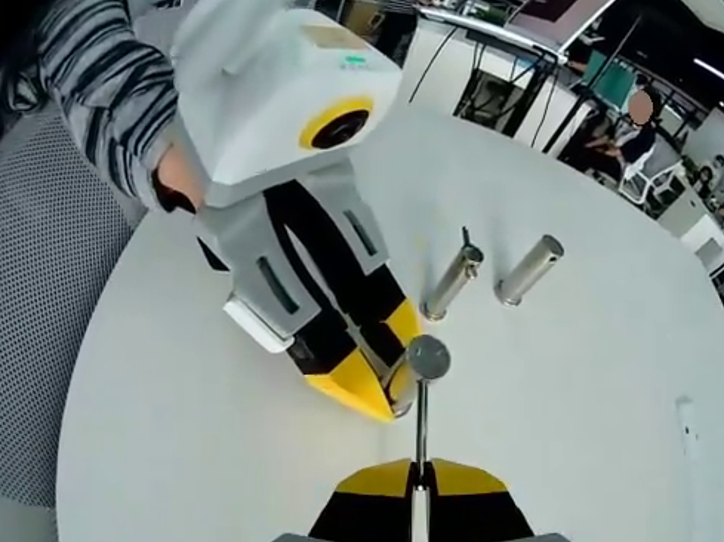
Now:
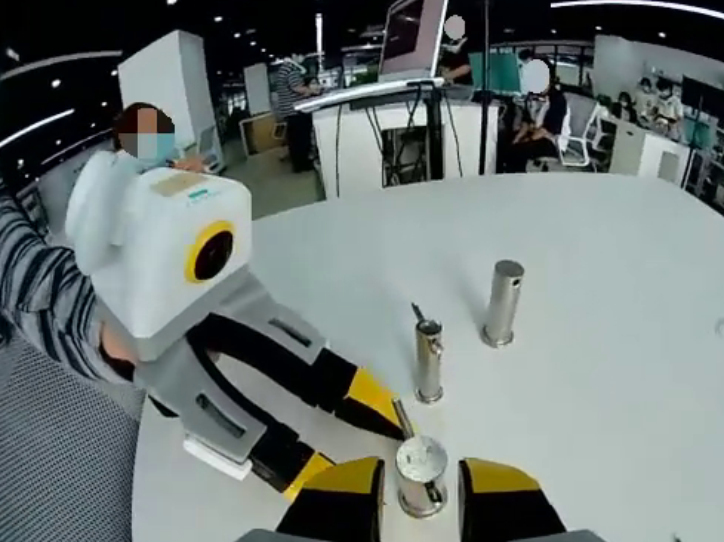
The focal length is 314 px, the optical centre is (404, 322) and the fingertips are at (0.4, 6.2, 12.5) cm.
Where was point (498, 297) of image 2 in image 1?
[529, 263]
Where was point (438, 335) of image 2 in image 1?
[477, 264]
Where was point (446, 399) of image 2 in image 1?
[444, 322]
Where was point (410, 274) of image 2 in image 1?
[456, 203]
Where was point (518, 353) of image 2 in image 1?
[520, 320]
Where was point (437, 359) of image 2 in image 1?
[462, 284]
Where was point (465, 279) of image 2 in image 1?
[502, 232]
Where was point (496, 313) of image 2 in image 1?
[519, 275]
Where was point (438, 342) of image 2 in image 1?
[474, 270]
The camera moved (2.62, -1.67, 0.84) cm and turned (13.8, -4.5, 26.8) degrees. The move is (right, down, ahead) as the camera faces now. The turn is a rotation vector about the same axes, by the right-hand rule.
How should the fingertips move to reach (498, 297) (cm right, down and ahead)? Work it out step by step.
Match in image 1: (529, 263)
Lens distortion: too large to triangulate
Depth by eye ~ 20.0 cm
Right of the camera ~ 6.2 cm
Down from the camera ~ -1.6 cm
Offset = (right, down, depth) - fingertips = (6.2, -1.6, 20.0) - (0.4, 6.2, 12.5) = (5.8, -7.8, 7.5) cm
Would the fingertips close on that exact spot? no
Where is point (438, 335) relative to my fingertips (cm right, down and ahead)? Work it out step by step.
Match in image 1: (477, 264)
Lens distortion: small
With the camera's turn undone = (477, 264) rotated by (-13.8, 4.5, -26.8) degrees = (484, 305)
Disparity in x = 484 - 438 = 46 px
Pixels from centre = 484 - 404 = 80 px
Depth = (focal length * move right - pixels from centre * move ahead) / disparity = (314 * 2.62 - 80 * 0.84) / 46 = (822.68 - 67.2) / 46 = 755.48 / 46 = 16.4 cm
Right of the camera = (x - centre x) * depth / focal length = (438 - 404) * 16.4 / 314 = 1.8 cm
Down from the camera = (y - centre y) * depth / focal length = (335 - 322) * 16.4 / 314 = 0.7 cm
Offset = (right, down, depth) - fingertips = (1.8, 0.7, 16.4) - (0.4, 6.2, 12.5) = (1.4, -5.5, 3.9) cm
Would the fingertips close on that exact spot? no
